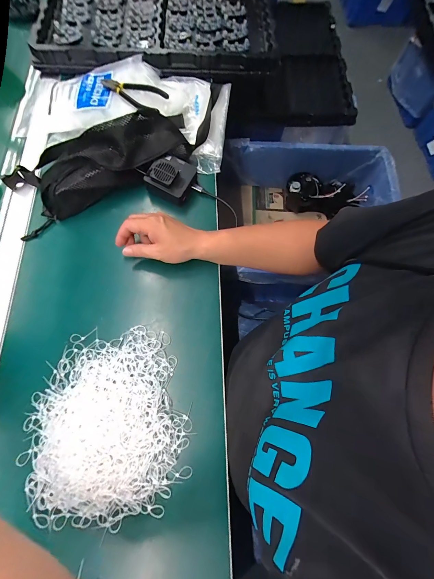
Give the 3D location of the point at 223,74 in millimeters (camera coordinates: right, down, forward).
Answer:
(14, -495, 578)

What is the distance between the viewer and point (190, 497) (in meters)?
0.36

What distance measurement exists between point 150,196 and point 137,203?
29 mm

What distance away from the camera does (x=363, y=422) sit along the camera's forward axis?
17.7cm

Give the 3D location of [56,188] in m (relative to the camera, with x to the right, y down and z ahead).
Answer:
(-0.272, -0.171, 0.429)

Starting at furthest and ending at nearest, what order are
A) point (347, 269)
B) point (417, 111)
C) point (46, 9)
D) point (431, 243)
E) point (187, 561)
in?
point (417, 111)
point (46, 9)
point (187, 561)
point (347, 269)
point (431, 243)

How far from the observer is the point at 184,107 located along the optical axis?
49.7 centimetres

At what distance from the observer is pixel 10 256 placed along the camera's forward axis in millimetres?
461

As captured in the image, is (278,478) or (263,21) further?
(263,21)

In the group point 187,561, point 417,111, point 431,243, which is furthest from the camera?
point 417,111

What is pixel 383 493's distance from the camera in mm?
149

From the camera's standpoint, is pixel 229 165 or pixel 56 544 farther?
pixel 229 165

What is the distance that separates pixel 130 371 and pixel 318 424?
27.4cm

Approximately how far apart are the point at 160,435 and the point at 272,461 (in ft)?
0.62

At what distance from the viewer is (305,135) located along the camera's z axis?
0.84 metres

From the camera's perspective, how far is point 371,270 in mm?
245

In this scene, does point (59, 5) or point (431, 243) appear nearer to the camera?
point (431, 243)

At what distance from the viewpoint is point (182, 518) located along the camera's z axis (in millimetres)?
348

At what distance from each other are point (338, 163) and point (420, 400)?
823 millimetres

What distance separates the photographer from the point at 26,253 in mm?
460

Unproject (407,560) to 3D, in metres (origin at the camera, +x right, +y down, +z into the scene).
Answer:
(0.090, 0.128, 0.128)

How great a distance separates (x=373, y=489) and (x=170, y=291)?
13.68 inches

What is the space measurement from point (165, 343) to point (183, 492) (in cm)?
20.0
